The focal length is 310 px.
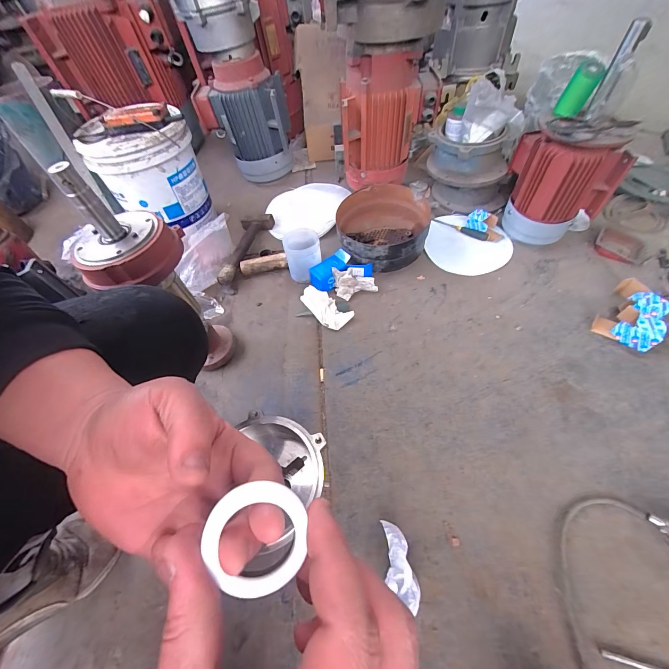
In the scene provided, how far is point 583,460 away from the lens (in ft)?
1.872

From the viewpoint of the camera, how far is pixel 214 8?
0.831 m

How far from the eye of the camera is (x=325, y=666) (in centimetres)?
10.5

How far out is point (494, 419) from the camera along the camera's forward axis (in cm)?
63.0

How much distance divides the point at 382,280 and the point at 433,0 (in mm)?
617

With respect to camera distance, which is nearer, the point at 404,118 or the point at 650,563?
the point at 650,563

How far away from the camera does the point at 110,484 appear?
0.194 meters

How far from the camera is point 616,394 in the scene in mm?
639

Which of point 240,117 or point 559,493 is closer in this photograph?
point 559,493

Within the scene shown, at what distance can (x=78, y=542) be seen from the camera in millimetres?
525

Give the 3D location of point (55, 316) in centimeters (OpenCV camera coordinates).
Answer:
(-24.6, -1.6, 27.7)

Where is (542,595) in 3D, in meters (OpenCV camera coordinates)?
(0.311, 0.391, 0.469)

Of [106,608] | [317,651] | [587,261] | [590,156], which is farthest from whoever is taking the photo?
[587,261]

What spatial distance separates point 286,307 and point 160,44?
1044mm

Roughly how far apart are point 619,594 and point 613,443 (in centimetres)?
23.9

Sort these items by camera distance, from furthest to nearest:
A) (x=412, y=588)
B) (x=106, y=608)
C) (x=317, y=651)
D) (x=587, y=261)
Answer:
(x=587, y=261) > (x=106, y=608) > (x=412, y=588) > (x=317, y=651)

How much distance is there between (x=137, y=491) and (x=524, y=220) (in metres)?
1.013

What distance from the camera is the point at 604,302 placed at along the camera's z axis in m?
0.767

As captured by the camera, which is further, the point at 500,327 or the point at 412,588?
the point at 500,327

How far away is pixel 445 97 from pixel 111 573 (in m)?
1.724

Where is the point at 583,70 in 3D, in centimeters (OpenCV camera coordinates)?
(52.2, -55.3, 65.8)

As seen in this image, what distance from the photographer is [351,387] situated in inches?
27.18

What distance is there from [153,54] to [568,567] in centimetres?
175.1
